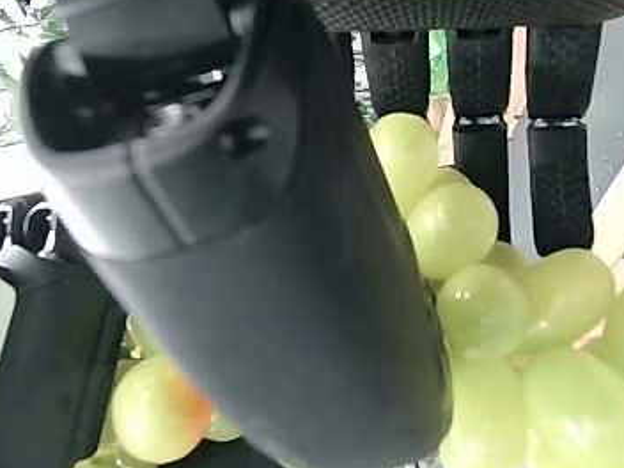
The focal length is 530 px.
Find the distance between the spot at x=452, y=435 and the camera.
98 mm

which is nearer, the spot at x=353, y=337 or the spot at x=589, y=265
The spot at x=353, y=337

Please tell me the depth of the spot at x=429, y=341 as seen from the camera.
76 mm

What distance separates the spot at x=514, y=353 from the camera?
100 mm

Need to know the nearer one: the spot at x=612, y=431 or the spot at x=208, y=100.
The spot at x=208, y=100

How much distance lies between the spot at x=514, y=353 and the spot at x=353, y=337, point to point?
53 mm

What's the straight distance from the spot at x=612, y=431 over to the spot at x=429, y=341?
42 mm

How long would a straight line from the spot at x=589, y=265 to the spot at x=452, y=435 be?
48 mm

